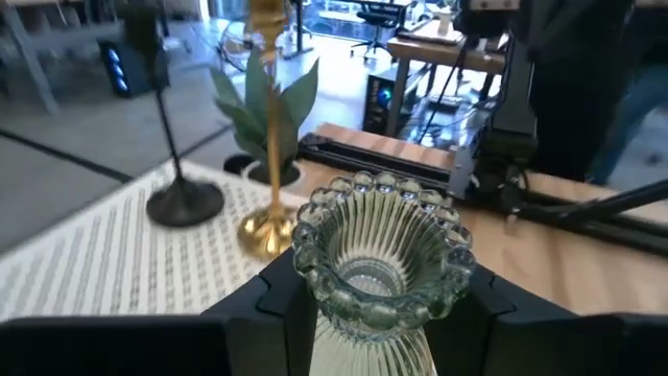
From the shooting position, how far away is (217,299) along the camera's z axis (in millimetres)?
245

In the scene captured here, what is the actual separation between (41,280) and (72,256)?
0.085ft

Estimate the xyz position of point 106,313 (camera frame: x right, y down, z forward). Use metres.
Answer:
(-0.159, 0.085, 0.233)

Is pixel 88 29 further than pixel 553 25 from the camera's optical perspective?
Yes

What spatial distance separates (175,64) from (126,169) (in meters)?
2.448

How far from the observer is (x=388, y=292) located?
0.325ft

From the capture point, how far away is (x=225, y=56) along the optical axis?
4006 millimetres

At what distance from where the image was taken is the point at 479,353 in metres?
0.063

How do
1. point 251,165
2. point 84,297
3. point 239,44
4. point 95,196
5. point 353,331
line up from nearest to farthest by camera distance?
1. point 353,331
2. point 84,297
3. point 251,165
4. point 95,196
5. point 239,44

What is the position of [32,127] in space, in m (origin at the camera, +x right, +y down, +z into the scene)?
(-2.436, -0.510, 2.686)

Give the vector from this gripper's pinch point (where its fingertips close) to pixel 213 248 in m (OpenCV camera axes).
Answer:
(-0.113, 0.028, 0.174)

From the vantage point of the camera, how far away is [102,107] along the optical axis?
10.212ft

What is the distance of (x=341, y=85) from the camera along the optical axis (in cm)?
383.7

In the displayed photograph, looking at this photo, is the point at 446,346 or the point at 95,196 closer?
the point at 446,346

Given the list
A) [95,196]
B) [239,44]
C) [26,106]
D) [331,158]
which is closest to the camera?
[331,158]

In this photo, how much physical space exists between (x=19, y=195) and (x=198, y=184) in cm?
244.7

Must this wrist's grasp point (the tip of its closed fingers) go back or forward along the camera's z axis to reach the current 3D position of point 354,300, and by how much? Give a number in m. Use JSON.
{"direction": "back", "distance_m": 0.043}

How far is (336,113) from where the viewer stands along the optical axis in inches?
124.77

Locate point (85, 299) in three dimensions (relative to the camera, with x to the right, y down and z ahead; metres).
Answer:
(-0.182, 0.078, 0.242)

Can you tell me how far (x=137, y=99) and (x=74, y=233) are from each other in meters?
3.592

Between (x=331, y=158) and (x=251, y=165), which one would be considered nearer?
(x=251, y=165)

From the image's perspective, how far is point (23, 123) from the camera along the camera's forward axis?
274.1 cm

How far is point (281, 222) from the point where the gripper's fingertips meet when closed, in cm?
18.7

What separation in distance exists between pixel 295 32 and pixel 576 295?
4.875 m

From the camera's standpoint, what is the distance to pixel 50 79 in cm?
326.2

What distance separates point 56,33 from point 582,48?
384.6cm

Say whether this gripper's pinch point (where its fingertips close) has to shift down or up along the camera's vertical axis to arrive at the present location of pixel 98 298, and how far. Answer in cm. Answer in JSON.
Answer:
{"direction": "down", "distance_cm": 5.9}
